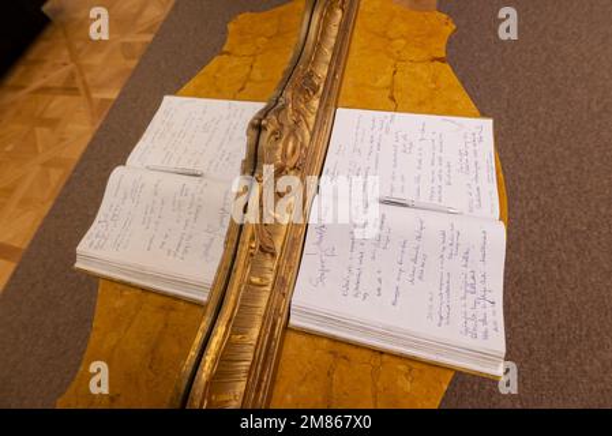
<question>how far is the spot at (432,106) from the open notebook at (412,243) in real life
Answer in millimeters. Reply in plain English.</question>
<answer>Measured in 3D, the distance from the open notebook at (412,243) to the spot at (432,106) is 320 mm.</answer>
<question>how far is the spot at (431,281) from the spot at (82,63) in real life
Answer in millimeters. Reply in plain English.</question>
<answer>Measured in 3D, the distance from the spot at (82,63) to the spot at (431,281) is 907 mm.</answer>
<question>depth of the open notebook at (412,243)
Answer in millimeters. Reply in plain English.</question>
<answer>Relative to the camera, the open notebook at (412,243) sits at a depth of 695 mm.</answer>
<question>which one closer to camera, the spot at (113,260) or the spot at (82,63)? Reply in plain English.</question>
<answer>In the depth comparison of the spot at (113,260) and the spot at (82,63), the closer one is the spot at (113,260).</answer>
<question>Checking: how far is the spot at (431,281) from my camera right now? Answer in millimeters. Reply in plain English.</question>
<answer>The spot at (431,281) is at a depth of 669 mm.</answer>
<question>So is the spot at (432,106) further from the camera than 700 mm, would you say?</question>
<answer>yes</answer>
